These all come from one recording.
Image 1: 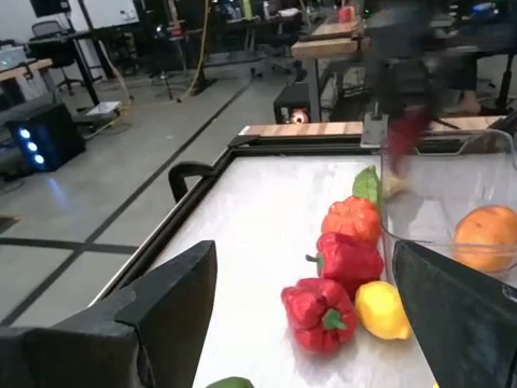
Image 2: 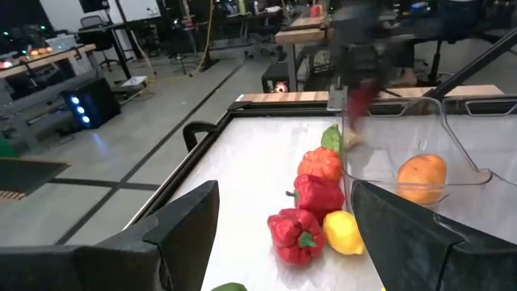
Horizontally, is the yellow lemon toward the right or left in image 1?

right

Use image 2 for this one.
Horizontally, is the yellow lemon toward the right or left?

right

